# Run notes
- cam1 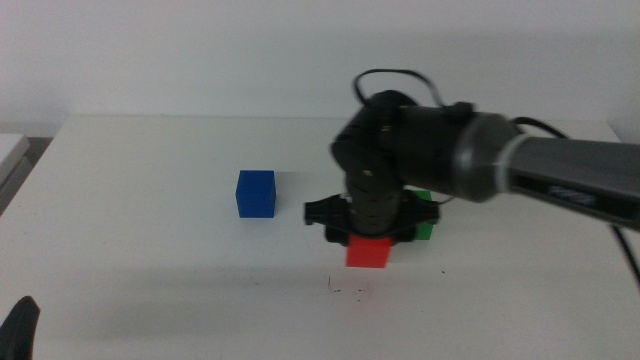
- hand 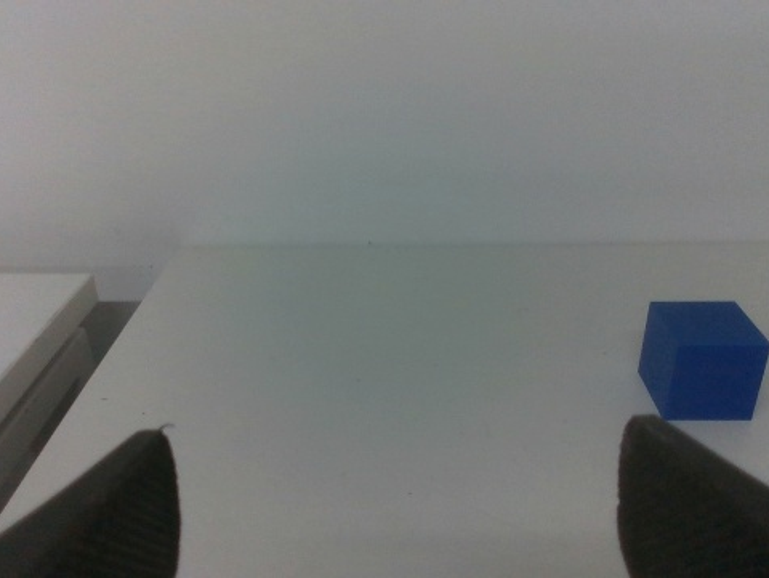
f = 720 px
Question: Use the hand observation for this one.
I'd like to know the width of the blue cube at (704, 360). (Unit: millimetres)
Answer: Roughly 69 mm

